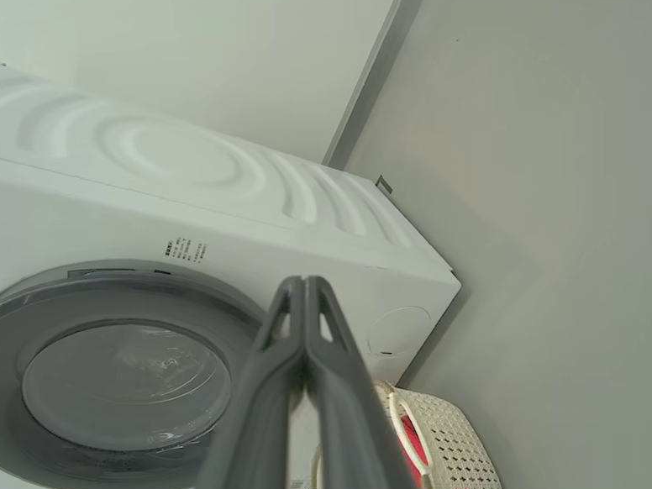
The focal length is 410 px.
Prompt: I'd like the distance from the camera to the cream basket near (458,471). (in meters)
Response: I'd estimate 0.493 m.

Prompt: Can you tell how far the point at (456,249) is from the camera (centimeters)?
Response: Looks like 75.5 cm.

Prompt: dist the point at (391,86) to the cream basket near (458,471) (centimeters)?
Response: My estimate is 95.6 cm.

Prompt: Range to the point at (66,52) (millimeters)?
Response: I'd estimate 889 mm.

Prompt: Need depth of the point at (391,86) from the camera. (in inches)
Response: I'd estimate 45.2 in.

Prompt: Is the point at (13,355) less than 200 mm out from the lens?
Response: nope

